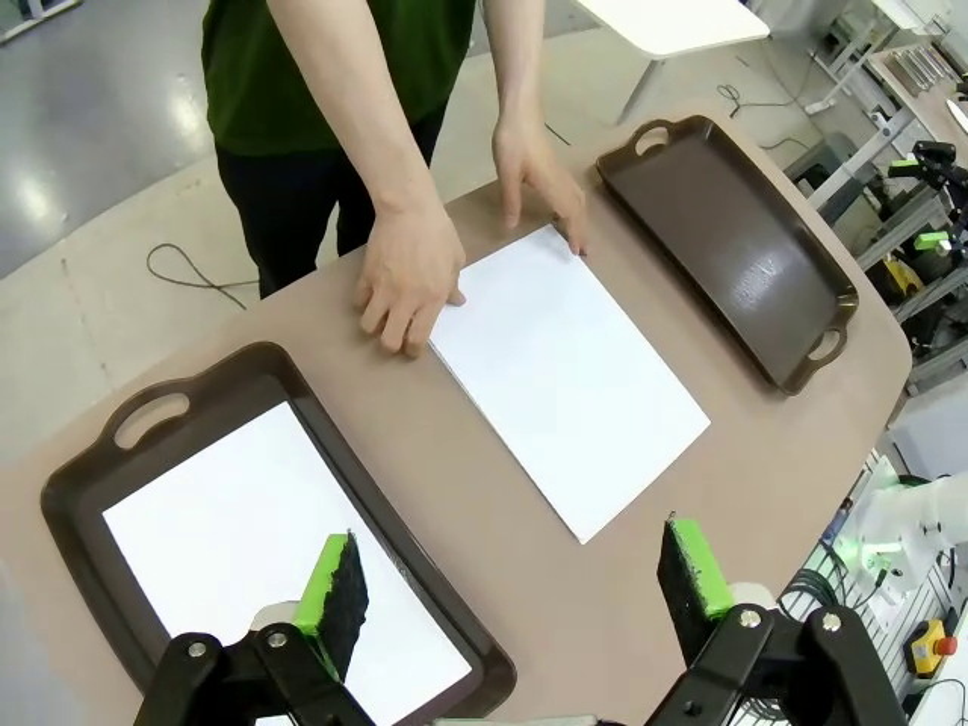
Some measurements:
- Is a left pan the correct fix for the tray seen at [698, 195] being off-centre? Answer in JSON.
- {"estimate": "no"}
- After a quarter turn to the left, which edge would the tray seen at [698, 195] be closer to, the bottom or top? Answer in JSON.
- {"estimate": "top"}
